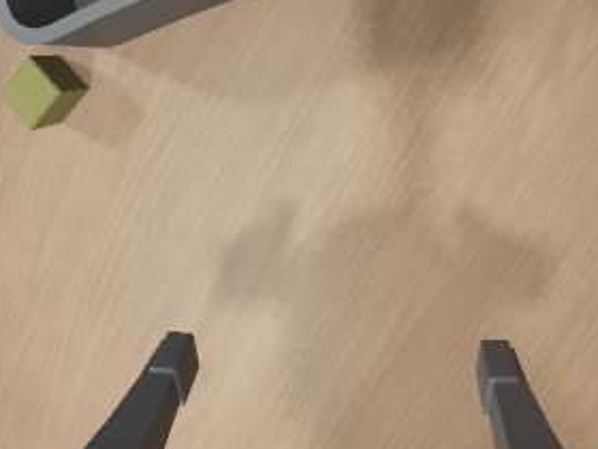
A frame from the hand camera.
How far back from the lens is the block at [43, 90]? Answer: Approximately 27.8 cm
Is pixel [473, 437] nearer the camera than pixel [477, 20], or is it the reverse? Answer: Pixel [477, 20]
Find the distance between pixel [310, 268] and the camera. Answer: Approximately 33.2 cm
What is the Euclidean distance between pixel [150, 212] and the block at [43, 90]? Answer: Approximately 9.4 cm
